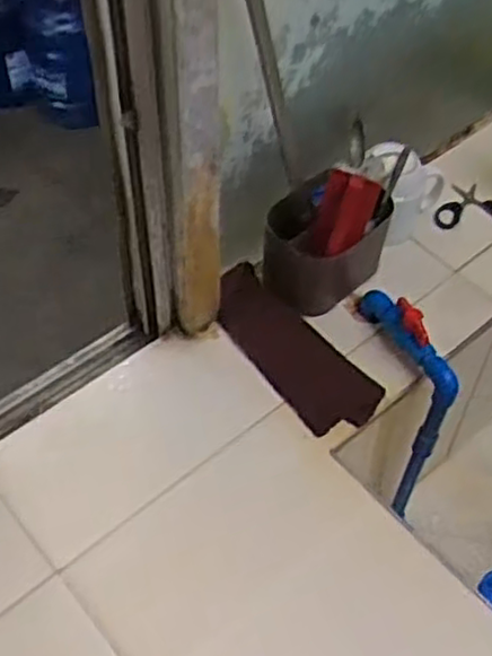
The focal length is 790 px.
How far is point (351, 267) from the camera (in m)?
0.89
